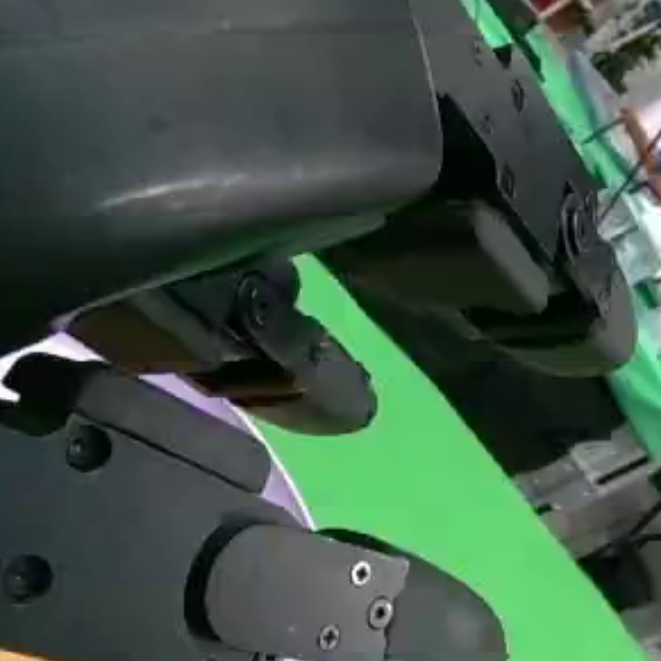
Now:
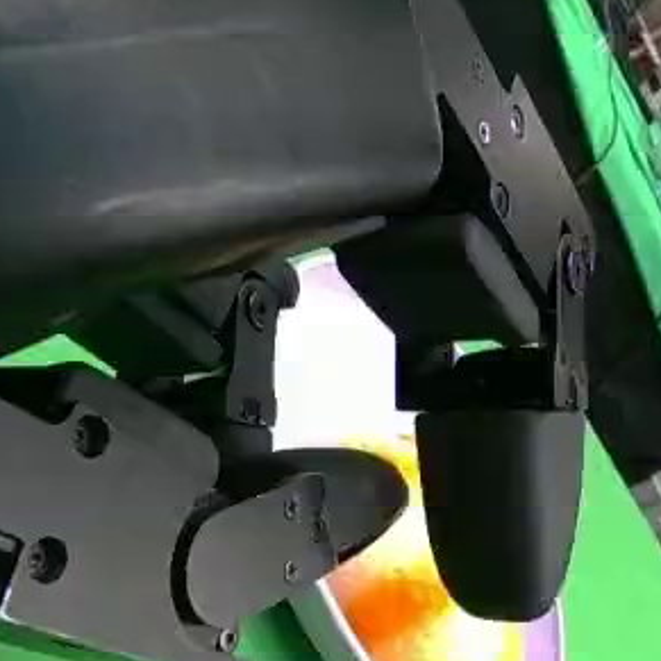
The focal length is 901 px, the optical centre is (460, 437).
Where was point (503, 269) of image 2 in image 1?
moved
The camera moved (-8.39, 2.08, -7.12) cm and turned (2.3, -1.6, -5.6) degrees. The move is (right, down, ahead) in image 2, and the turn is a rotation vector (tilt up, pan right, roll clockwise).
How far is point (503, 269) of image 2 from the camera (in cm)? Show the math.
Same point in image 1: it moved, so can't triangulate
Depth ≈ 13.4 cm
